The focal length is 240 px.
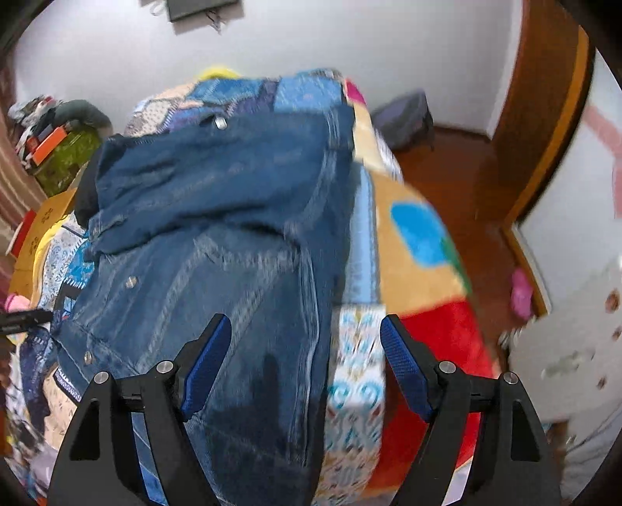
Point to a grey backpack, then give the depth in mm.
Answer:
[404, 116], 1095 mm

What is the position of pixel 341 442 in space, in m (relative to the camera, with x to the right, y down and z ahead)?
(0.026, 0.124, 0.124)

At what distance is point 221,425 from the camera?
11.7 centimetres

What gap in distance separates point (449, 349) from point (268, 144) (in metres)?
0.30

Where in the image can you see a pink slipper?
(521, 292)

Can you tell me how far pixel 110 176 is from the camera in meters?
0.32

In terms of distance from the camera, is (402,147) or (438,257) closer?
(438,257)

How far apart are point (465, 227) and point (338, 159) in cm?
101.4

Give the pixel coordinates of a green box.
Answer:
[65,155]

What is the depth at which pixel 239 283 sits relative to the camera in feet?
0.59

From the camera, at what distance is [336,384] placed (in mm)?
152

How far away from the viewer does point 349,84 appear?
616 millimetres

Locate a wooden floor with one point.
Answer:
(466, 187)

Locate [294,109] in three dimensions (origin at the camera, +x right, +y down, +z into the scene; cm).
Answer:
(-2.5, -40.7, 56.9)

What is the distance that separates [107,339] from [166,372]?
0.613 ft

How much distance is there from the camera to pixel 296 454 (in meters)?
0.11

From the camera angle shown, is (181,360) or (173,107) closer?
(181,360)

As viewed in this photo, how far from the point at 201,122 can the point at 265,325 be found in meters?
0.37

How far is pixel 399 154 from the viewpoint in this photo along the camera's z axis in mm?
1263

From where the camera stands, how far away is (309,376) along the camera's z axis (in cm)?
14.5

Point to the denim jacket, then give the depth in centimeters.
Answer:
(218, 233), 22.7 centimeters

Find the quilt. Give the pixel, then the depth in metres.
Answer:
[420, 265], 0.231 metres

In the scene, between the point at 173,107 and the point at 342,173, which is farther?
the point at 173,107
